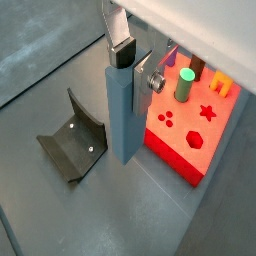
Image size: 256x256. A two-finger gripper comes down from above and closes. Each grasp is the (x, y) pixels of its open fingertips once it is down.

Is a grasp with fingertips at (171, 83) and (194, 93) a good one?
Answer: Yes

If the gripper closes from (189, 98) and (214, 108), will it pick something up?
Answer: No

